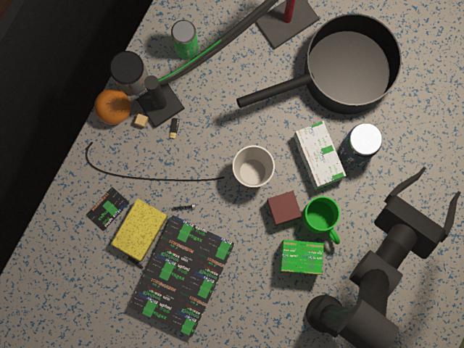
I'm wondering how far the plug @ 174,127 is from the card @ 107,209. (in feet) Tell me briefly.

Best guess: 0.8 ft.

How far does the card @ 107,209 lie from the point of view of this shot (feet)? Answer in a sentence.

The depth is 6.1 ft.

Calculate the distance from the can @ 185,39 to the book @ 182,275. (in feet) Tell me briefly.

~1.7 ft

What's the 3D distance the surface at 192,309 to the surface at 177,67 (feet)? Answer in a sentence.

That's roughly 1.8 ft.

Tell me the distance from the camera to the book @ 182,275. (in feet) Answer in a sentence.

It's 5.9 ft away.

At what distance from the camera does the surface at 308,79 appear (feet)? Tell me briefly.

5.8 ft or so.

